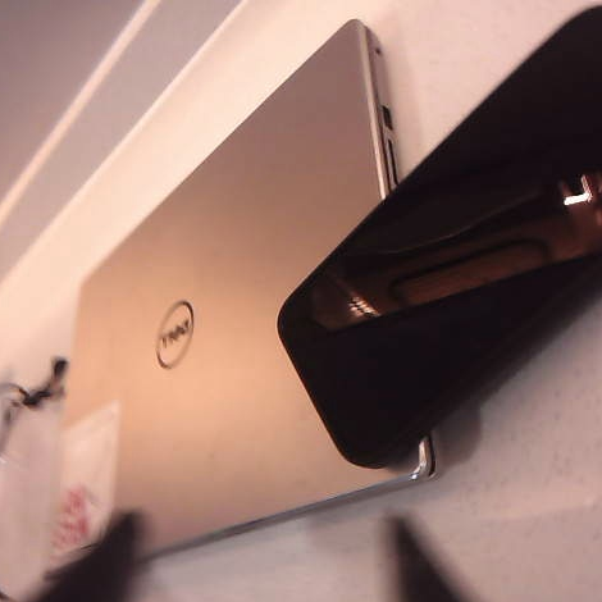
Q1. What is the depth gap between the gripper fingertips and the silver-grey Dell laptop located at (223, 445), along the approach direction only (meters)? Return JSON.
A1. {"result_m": 0.132}

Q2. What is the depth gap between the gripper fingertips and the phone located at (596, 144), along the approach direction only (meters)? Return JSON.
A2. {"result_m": 0.120}

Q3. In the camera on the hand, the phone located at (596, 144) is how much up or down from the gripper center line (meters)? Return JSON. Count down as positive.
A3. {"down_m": -0.030}

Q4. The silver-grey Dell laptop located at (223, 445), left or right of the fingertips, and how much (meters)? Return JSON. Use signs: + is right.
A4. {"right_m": -0.040}

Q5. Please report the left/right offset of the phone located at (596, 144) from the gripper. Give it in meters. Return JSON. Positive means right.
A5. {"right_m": 0.091}

